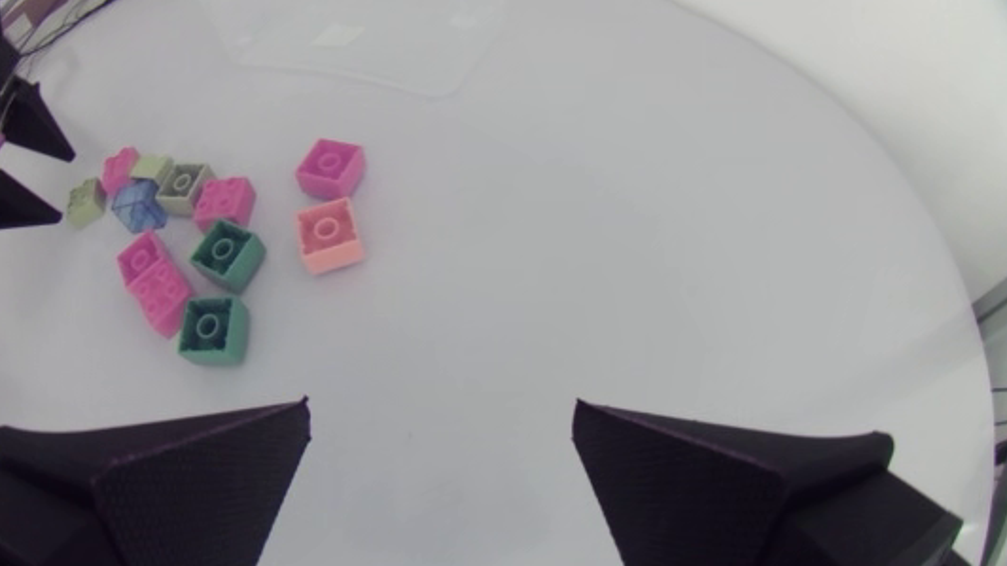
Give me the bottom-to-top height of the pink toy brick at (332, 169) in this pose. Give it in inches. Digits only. 0.9
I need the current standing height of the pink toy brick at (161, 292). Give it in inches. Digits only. 0.8
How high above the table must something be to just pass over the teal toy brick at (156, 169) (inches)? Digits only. 1.2
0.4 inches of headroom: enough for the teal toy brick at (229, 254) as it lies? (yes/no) No.
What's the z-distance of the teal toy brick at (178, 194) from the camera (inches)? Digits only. 9.5
